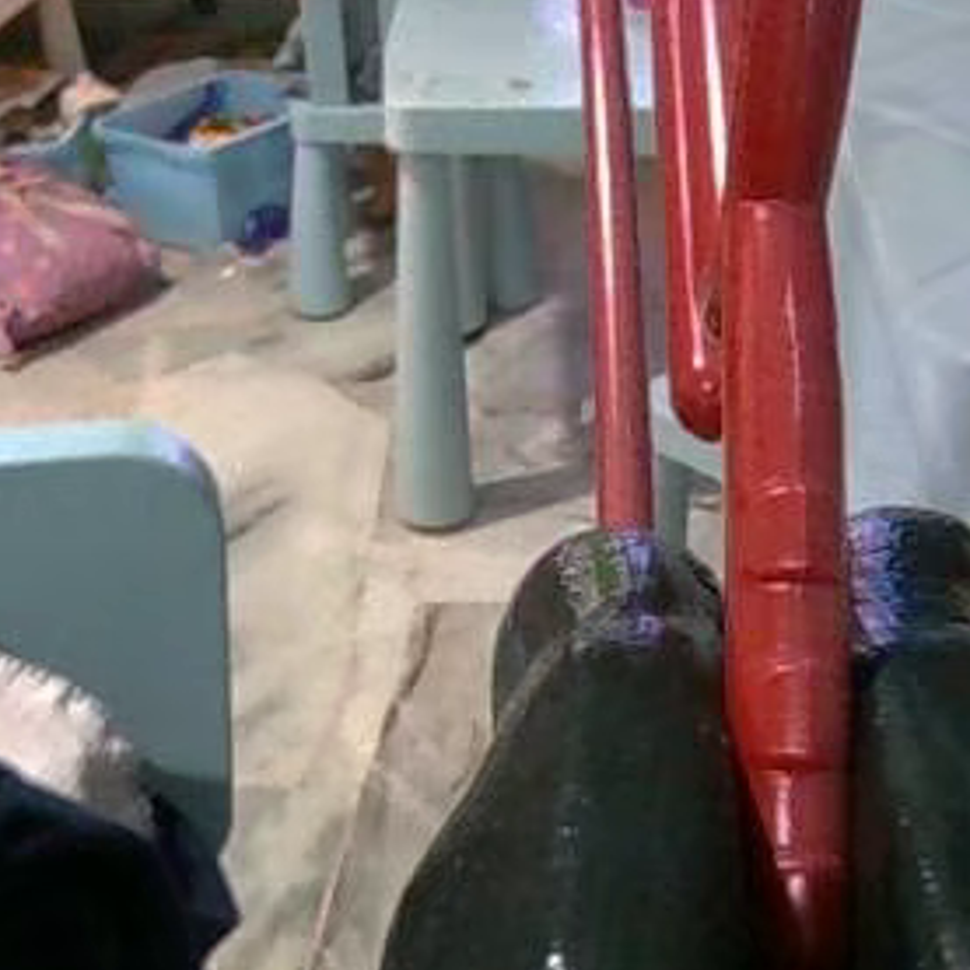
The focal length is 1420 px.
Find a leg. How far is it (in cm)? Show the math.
Pixel: (432, 358)
Opposite edges: (412, 155), (437, 525)
Size in pixels = √((437 - 412)² + (525 - 155)²) = 371 px
Actual size ≈ 36.8 cm
Depth = focal length · actual size / size in pixels = 1420 · 36.8 / 371 = 140.9 cm
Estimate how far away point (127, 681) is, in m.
0.47
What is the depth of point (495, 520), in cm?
146.0
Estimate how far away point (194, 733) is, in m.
0.49
